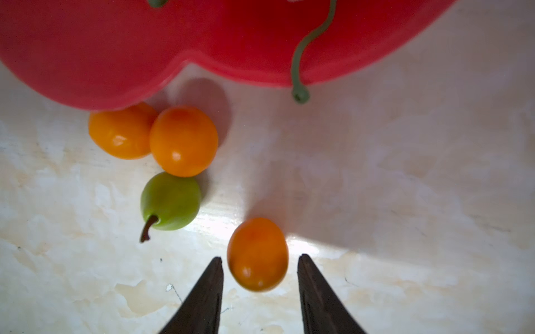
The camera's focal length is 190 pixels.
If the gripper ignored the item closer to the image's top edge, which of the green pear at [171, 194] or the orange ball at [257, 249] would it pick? the orange ball
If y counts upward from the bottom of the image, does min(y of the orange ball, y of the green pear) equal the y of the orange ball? yes
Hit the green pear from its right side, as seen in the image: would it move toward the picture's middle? no
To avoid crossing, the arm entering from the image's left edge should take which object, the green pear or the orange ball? the green pear
